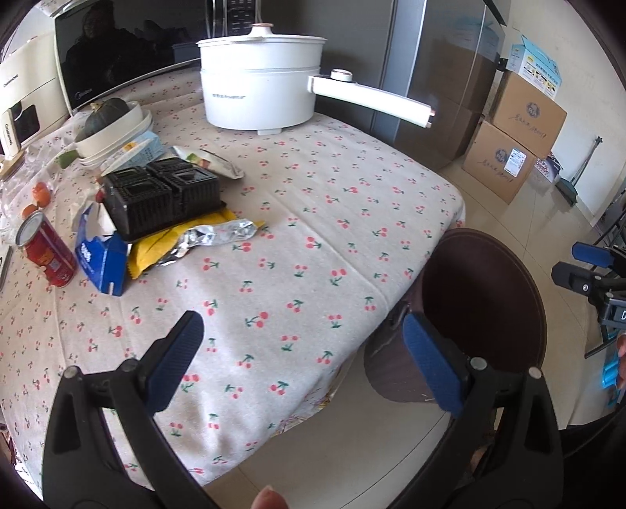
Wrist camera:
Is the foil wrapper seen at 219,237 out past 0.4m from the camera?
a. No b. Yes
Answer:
a.
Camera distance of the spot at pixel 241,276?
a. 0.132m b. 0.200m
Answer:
b.
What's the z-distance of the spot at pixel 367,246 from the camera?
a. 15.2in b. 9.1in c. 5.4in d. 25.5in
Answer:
b.
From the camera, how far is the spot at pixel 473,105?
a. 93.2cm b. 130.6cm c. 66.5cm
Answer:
c.
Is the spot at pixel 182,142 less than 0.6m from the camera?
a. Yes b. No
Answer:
a.
